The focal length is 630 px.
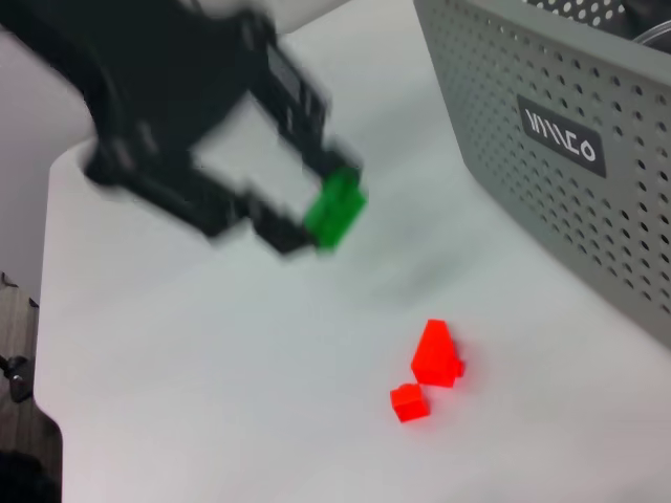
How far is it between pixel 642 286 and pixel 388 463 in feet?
0.453

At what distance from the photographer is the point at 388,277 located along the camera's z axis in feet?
1.275

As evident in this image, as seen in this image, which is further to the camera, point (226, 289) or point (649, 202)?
point (226, 289)

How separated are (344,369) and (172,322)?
147 mm

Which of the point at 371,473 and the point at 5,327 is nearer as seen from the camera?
the point at 371,473

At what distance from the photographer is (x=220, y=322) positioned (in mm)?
417

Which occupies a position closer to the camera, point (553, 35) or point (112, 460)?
point (553, 35)

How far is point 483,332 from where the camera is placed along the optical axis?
33.3 cm

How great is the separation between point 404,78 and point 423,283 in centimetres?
24.9

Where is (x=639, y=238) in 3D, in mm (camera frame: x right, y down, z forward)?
(116, -6, 250)

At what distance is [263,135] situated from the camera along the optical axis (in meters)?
0.578

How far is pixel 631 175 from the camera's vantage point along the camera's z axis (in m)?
0.232

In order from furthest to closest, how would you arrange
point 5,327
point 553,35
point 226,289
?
1. point 5,327
2. point 226,289
3. point 553,35

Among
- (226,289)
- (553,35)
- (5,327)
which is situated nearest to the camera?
(553,35)

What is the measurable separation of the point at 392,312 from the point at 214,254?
0.169 m

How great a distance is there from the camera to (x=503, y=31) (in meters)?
0.261

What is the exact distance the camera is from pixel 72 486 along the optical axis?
36.5 cm

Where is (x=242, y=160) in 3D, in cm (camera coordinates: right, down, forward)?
(-8.7, -8.3, 55.9)

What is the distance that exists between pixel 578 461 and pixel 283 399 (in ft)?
0.509

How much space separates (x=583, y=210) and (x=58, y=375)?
0.358 meters

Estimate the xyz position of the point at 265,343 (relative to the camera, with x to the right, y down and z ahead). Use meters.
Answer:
(-0.047, 0.054, 0.388)

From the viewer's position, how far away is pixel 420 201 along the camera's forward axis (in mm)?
427

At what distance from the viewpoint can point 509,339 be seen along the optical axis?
0.324 m
